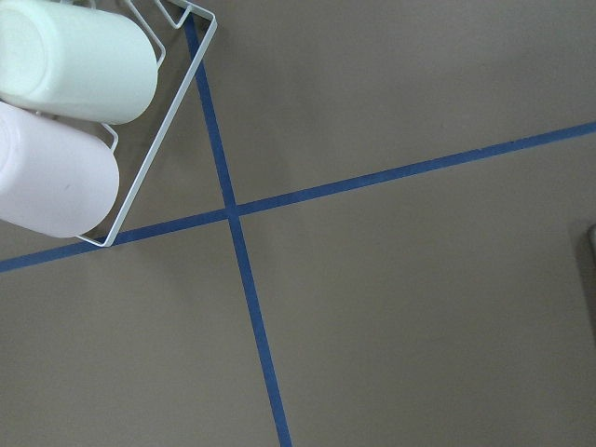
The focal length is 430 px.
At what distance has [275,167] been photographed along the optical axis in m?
0.390

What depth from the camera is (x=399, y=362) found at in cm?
38.3

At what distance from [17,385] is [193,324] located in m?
0.157

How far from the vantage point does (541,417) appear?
0.384 meters

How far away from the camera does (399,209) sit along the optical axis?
0.392m

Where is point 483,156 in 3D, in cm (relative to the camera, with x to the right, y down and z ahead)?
(17.0, -6.4, 39.8)

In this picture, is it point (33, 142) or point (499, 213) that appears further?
point (499, 213)

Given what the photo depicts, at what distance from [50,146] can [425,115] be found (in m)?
0.305

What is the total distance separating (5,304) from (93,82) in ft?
0.768

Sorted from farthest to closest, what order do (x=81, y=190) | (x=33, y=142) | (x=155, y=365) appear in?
1. (x=155, y=365)
2. (x=81, y=190)
3. (x=33, y=142)

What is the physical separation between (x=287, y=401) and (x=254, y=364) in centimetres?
4.3

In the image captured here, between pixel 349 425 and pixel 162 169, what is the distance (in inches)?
10.96

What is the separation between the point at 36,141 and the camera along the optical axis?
0.233 metres

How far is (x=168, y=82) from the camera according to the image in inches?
15.34

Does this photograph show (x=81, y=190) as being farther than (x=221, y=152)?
No

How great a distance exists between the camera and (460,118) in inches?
15.74

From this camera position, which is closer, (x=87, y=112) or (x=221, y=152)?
(x=87, y=112)

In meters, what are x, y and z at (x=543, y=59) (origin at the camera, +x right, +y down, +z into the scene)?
(0.231, -0.157, 0.406)

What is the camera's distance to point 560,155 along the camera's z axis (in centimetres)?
40.1

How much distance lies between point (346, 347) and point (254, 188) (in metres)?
0.163

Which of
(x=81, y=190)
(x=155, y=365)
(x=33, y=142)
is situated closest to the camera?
(x=33, y=142)

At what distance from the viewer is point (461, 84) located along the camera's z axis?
0.402 metres

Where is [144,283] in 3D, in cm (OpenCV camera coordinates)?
(-13.4, 5.0, 37.9)
